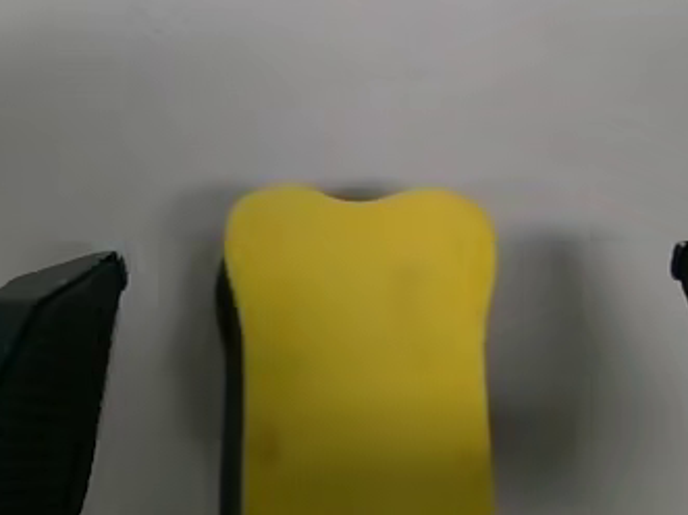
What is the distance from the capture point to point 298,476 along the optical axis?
96 millimetres

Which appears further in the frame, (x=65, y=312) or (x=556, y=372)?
(x=556, y=372)

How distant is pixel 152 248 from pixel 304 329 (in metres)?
0.032

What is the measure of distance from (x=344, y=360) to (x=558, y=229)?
0.148 ft

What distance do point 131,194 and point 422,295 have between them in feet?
0.160

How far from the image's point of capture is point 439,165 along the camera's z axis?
130 mm

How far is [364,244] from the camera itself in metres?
0.107

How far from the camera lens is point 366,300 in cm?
10.4

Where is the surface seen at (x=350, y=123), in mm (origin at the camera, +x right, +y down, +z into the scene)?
(1, -22, 132)

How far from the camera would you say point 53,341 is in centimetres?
7.8

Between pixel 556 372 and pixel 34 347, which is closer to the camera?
pixel 34 347

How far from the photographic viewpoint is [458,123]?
5.26 inches

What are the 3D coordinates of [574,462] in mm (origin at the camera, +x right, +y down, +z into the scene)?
(31, 28, 113)

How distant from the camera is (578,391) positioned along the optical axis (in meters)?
0.117

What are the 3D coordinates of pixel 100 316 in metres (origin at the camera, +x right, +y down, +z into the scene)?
(-0.027, 0.007, 0.091)

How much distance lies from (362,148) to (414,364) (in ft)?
0.139

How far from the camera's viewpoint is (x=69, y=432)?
8.2 cm

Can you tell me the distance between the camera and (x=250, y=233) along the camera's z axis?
10.7 cm
